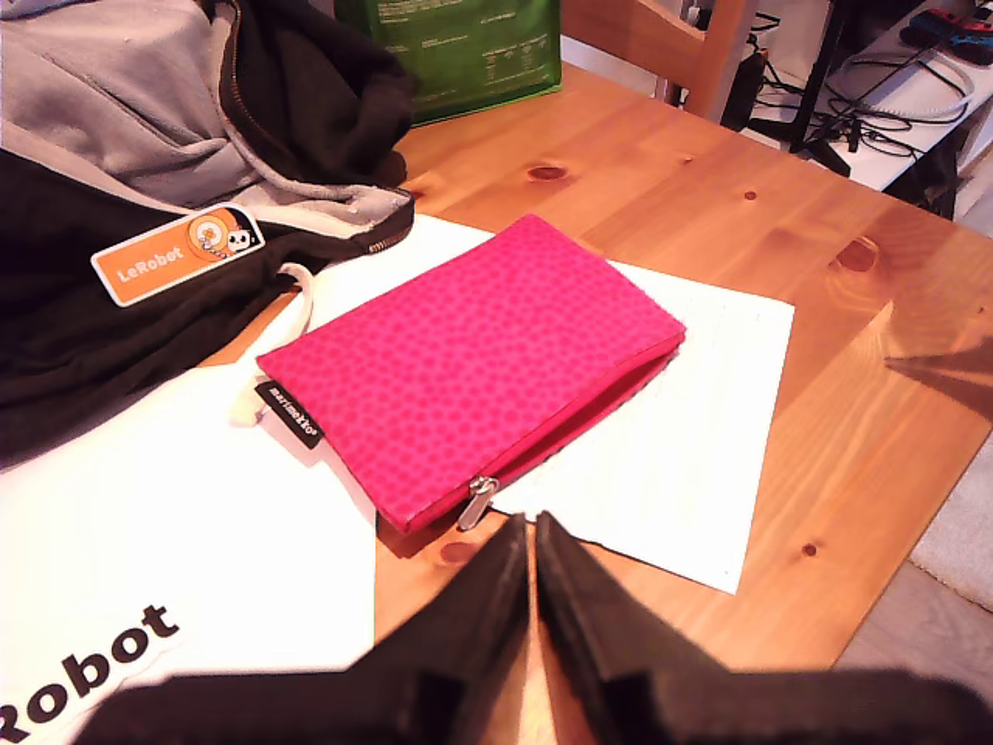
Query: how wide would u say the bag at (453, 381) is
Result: 12.7 cm
